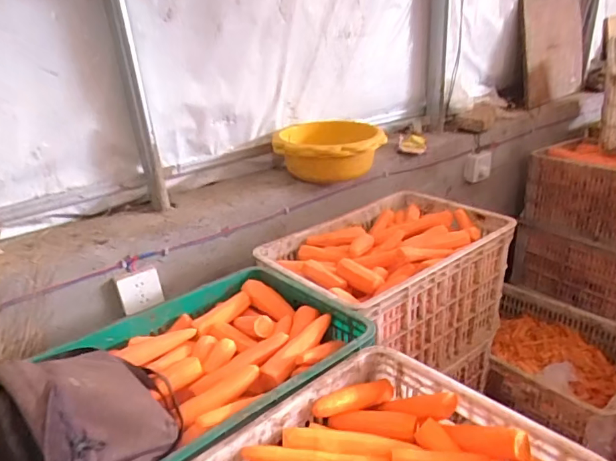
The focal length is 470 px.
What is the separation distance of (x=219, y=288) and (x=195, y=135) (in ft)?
1.533

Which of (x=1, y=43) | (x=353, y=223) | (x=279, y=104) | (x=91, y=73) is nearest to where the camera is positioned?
(x=1, y=43)

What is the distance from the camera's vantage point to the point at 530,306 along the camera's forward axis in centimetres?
168.4

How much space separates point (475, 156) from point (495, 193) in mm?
185

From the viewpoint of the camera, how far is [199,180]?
1.249 metres

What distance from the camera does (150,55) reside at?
1.099 m

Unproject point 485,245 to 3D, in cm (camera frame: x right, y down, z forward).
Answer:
(37.9, 3.4, 100.0)

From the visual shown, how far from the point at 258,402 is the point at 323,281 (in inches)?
14.29

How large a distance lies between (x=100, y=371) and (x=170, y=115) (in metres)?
0.712

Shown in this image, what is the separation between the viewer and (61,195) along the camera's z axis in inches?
41.33

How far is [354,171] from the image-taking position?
1209mm

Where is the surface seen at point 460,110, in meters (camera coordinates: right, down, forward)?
(0.494, -0.383, 1.564)

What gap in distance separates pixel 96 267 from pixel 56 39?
45.8cm

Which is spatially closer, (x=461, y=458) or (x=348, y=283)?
(x=461, y=458)

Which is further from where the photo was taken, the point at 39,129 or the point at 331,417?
the point at 39,129

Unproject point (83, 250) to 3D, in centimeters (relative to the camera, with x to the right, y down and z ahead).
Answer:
(-45.2, 4.2, 93.4)

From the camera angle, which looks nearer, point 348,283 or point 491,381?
point 348,283

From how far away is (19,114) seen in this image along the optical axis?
3.136 feet

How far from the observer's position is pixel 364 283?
0.911 m

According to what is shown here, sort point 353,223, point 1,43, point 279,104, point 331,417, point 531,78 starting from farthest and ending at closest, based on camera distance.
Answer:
point 531,78 > point 279,104 > point 353,223 > point 1,43 > point 331,417

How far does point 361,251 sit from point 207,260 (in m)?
0.368

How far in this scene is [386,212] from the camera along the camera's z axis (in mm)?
1198

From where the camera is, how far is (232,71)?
123.4cm
